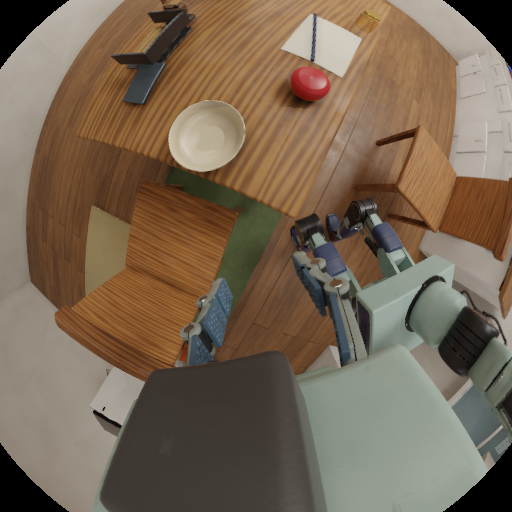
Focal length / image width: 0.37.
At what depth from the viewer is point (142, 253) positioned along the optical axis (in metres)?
0.74

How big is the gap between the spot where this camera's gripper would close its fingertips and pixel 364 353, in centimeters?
11.5

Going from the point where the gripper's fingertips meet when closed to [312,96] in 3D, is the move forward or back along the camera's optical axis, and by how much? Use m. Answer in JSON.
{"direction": "forward", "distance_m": 0.151}

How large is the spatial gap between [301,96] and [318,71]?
0.09m

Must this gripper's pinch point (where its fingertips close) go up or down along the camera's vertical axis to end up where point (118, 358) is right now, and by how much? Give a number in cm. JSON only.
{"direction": "down", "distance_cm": 24.2}

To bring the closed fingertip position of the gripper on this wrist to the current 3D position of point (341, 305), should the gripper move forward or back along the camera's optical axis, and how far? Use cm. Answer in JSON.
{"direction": "back", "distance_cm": 8.1}

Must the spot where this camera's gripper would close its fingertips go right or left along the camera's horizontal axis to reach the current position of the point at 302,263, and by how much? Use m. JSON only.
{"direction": "right", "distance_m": 0.033}

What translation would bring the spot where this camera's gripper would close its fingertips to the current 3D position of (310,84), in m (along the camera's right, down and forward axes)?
(0.119, -0.416, 0.128)

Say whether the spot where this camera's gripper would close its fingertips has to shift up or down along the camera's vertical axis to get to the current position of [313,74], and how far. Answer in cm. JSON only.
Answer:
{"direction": "up", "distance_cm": 44.7}

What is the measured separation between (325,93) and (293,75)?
0.284 ft

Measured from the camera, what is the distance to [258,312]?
54.53 inches

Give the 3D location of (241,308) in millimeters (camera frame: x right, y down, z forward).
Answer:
(-107, 387, 1372)

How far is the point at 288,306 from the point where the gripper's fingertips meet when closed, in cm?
127.4

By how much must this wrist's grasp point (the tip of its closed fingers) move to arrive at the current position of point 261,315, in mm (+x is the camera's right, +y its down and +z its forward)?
(36, 422, 1224)

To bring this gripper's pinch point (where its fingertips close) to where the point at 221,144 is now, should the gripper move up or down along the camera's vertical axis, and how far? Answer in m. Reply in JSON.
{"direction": "up", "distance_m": 0.290}

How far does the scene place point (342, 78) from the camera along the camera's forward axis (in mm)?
329

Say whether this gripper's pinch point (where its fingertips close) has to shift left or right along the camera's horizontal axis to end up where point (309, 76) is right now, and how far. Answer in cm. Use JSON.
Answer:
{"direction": "right", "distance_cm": 11.7}

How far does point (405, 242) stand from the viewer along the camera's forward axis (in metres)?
1.23

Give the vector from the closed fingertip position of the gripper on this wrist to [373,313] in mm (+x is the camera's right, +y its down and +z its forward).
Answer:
(216, 82, 132)

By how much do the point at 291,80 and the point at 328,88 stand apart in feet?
0.29
